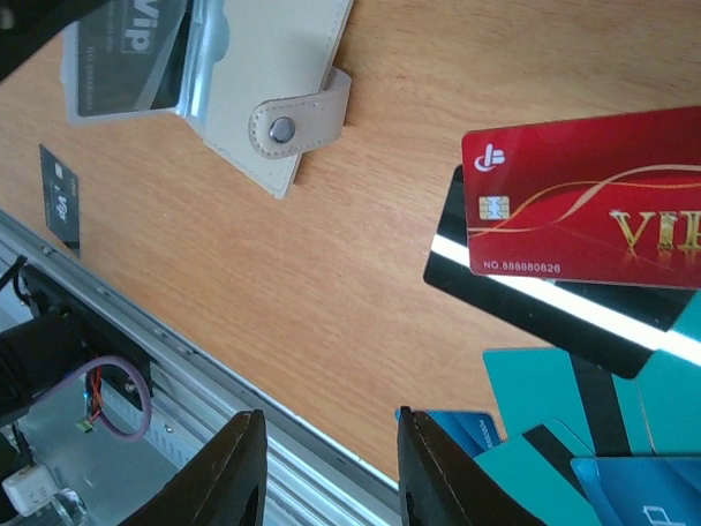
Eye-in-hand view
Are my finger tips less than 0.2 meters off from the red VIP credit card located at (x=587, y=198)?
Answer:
yes
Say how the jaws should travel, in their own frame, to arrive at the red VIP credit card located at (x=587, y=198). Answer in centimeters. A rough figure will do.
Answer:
right by 8 centimeters; up by 3 centimeters; forward by 7 centimeters
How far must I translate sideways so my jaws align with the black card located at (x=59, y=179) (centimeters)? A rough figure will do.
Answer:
left by 22 centimeters
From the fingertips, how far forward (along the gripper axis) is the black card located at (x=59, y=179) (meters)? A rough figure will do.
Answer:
0.29 meters
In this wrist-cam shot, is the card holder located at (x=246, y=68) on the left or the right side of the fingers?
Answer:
left
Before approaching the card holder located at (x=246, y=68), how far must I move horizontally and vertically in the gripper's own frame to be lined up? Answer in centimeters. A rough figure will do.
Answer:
left by 4 centimeters; up by 7 centimeters
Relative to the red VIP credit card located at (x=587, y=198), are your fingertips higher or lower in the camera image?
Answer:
lower
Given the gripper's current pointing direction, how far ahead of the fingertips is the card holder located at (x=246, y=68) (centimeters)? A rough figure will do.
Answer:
14 centimeters
